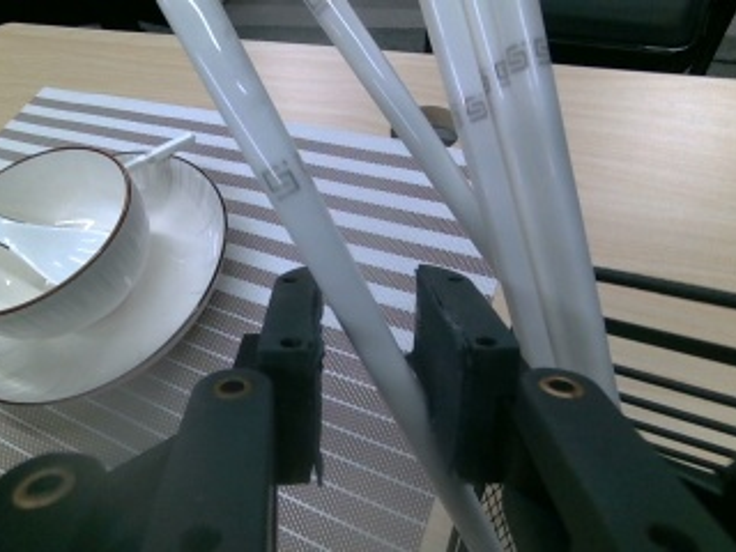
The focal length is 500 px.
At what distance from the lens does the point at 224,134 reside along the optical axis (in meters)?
0.382

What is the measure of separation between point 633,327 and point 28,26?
678 millimetres

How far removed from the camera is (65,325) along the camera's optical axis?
0.240 metres

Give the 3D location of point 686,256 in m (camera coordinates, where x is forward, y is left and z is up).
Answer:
(0.277, -0.167, 0.010)

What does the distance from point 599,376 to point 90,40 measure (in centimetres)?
58.8

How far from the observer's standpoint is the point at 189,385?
26.6 centimetres

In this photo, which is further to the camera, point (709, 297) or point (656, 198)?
point (656, 198)

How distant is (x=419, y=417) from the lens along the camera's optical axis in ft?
0.305

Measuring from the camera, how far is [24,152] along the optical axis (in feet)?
1.328

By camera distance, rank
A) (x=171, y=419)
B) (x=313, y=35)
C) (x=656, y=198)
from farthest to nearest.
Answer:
(x=313, y=35)
(x=656, y=198)
(x=171, y=419)

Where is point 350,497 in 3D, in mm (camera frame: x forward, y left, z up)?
(227, 8, -101)

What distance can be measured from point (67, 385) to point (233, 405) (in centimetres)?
24.7

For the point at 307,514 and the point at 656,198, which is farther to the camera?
the point at 656,198

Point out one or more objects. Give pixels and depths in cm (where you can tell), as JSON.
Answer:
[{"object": "spoon", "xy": [35, 242], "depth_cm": 27.3}, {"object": "black wire rack", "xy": [714, 348]}]

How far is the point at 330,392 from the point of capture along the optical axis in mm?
256

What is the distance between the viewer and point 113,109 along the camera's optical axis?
0.421 m

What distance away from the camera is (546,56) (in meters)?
0.100

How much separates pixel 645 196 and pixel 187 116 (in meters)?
0.336
